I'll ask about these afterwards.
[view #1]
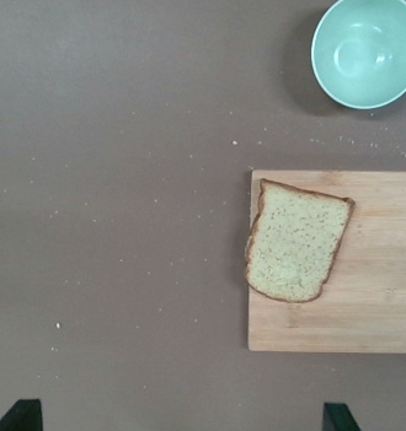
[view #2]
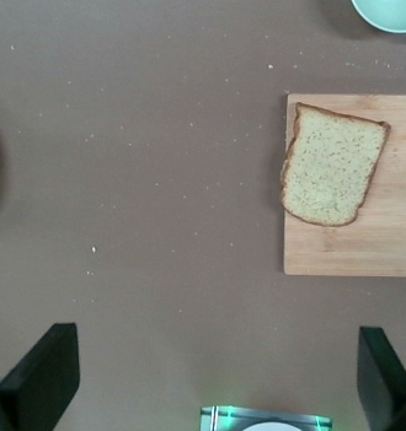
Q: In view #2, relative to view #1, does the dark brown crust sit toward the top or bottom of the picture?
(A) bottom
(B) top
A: B
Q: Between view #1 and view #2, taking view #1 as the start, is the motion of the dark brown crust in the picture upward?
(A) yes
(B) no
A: A
